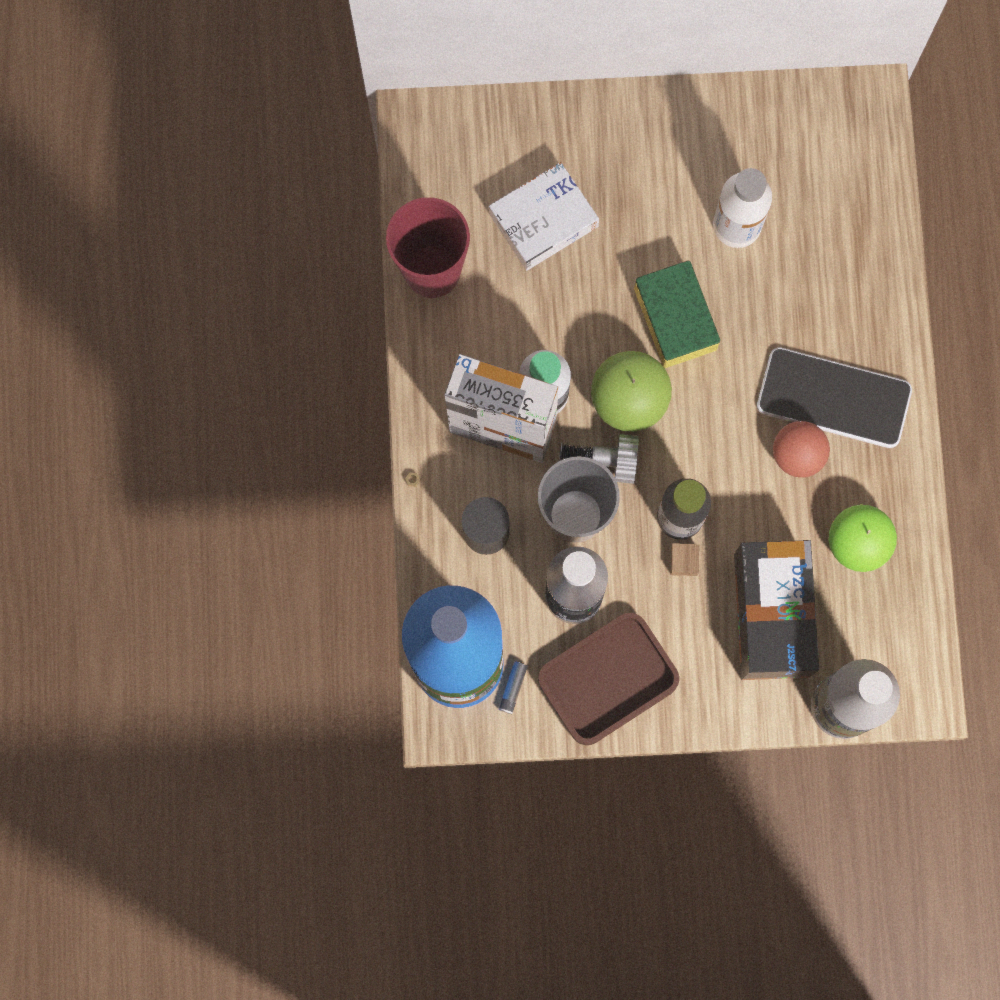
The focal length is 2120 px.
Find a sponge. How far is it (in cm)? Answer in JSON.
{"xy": [677, 314], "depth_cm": 211.2}
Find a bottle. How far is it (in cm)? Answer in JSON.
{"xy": [683, 508], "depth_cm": 199.6}
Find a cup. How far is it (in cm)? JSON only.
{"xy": [578, 498], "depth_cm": 211.1}
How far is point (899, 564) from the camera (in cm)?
210.1
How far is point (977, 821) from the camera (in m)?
2.65
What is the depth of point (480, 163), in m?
2.18
